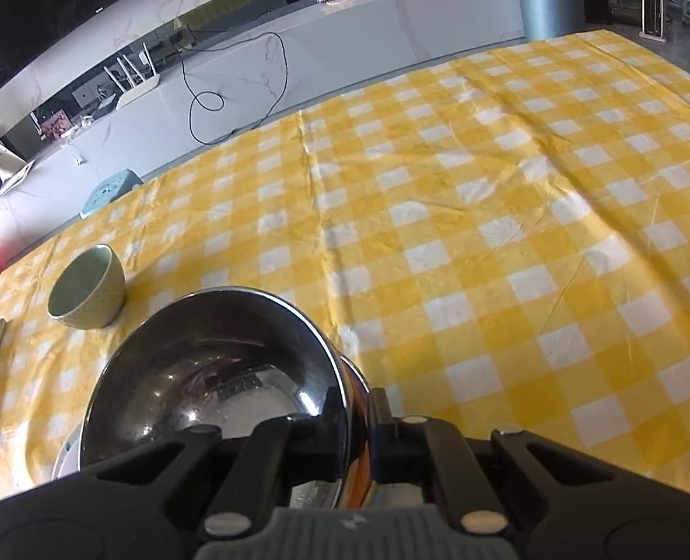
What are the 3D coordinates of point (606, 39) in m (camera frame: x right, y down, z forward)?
(0.399, -0.377, 0.510)

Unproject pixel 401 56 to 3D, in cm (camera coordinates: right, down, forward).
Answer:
(20.6, -84.0, 147.9)

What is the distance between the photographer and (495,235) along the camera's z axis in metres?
0.33

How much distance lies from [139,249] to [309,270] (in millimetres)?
250

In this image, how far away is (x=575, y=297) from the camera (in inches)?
10.75

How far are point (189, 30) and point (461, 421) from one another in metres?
1.80

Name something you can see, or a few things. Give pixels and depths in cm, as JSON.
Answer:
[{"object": "steel bowl", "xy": [213, 362], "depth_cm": 17.8}]

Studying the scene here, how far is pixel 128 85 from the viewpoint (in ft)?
4.95

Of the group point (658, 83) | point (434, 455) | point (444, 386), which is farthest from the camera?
point (658, 83)

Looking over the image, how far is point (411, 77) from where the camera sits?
0.56m

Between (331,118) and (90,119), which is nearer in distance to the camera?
(331,118)

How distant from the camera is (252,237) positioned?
0.43m

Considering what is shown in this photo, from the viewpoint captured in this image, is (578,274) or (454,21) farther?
(454,21)

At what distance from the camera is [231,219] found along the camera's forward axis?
1.504 ft

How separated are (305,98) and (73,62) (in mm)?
1038

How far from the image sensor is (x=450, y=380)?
26.7 cm

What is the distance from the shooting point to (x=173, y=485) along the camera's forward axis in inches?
2.51

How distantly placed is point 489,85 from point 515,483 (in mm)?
524
